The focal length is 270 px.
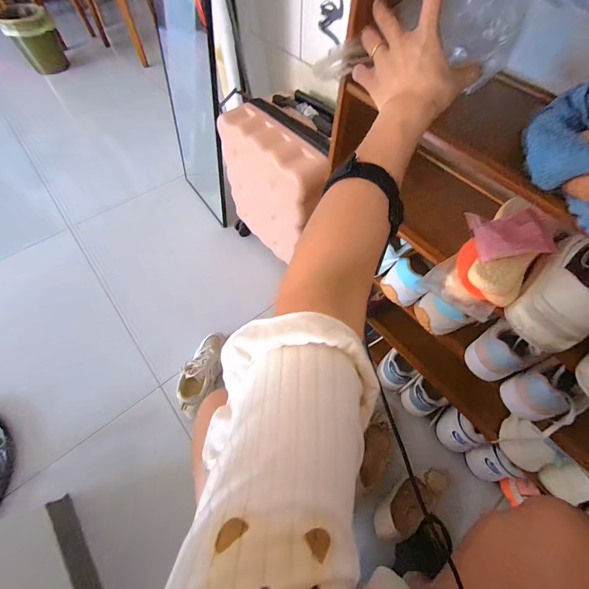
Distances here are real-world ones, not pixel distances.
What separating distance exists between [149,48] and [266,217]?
169.7 cm

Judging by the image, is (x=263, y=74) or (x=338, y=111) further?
(x=263, y=74)

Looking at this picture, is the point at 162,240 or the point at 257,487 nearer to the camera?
the point at 257,487

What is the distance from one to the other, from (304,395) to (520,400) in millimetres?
519

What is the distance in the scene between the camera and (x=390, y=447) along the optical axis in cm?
71.7

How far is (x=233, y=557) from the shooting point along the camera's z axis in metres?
0.095

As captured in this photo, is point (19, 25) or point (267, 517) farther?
point (19, 25)

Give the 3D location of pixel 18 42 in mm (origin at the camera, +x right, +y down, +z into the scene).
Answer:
(-1614, -1472, 1584)

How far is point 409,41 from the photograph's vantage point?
0.910ft

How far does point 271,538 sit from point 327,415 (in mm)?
51

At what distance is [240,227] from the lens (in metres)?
1.074

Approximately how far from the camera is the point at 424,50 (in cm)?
27.0

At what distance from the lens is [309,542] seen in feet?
0.333

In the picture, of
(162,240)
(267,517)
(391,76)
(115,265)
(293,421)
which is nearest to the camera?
(267,517)

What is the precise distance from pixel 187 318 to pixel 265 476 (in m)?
1.447

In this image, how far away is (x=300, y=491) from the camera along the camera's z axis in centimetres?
11.0

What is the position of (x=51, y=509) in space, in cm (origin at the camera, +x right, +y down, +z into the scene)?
(-57.9, 51.3, 64.6)

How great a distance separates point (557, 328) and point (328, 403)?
36.4 centimetres

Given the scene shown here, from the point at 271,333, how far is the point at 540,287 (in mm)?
389

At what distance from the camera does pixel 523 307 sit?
36.0 centimetres

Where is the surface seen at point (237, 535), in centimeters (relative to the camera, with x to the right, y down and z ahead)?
(-2.1, 9.0, 10.1)

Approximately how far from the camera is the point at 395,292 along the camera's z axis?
21.42 inches

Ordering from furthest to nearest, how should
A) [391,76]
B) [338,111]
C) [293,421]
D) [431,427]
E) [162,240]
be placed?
[162,240] → [431,427] → [338,111] → [391,76] → [293,421]
